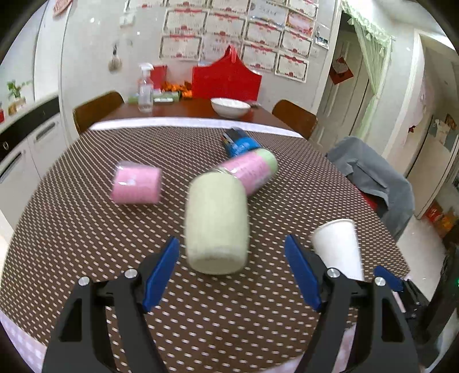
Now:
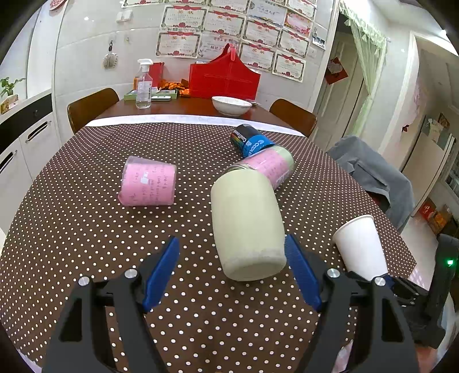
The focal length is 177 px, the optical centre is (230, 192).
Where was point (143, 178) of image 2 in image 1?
[131, 180]
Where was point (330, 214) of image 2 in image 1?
[313, 216]
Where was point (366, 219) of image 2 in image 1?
[344, 222]
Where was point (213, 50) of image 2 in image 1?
[215, 52]
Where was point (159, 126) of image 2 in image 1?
[157, 130]
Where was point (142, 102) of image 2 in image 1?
[144, 104]
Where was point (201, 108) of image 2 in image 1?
[202, 110]
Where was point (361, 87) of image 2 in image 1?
[367, 87]
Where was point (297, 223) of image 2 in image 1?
[274, 223]
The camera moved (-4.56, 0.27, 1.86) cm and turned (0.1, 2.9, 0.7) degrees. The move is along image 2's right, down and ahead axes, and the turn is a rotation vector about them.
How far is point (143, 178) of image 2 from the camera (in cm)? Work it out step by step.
Match in image 1: (131, 180)
Lens distortion: too large to triangulate
Depth ≈ 19.7 cm
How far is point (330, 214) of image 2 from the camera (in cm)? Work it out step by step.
Match in image 1: (313, 216)
Lens distortion: too large to triangulate
Depth ≈ 29.6 cm
